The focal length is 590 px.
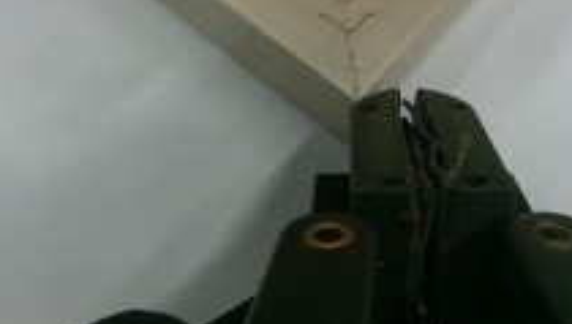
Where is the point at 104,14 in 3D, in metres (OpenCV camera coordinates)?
(-0.038, -0.031, 0.128)

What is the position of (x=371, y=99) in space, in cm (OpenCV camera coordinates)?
(1.4, -1.0, 9.6)

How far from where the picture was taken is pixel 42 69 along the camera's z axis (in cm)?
12.5

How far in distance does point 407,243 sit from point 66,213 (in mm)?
67

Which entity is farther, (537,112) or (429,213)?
(537,112)

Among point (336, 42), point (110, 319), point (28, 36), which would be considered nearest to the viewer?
point (110, 319)

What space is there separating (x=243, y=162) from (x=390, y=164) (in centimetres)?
4.2

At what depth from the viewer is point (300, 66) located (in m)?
0.111

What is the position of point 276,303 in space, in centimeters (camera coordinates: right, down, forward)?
(-0.1, 1.4, 6.2)

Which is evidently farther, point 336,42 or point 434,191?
point 336,42

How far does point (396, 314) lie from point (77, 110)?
7.6cm

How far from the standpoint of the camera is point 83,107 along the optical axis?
12.1cm

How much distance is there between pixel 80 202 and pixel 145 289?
0.069 feet

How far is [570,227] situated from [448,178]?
0.016 metres

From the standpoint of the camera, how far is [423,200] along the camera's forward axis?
78 mm

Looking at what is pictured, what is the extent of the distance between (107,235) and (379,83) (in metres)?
0.056

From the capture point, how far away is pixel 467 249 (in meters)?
0.075

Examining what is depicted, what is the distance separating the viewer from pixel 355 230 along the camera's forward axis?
0.073 m

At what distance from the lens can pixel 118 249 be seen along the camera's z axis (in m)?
0.111

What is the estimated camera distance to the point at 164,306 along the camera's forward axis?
4.22 inches

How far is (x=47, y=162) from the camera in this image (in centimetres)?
11.8

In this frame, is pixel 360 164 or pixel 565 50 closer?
pixel 360 164

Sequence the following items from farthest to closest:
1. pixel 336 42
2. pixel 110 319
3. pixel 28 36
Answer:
pixel 28 36, pixel 336 42, pixel 110 319
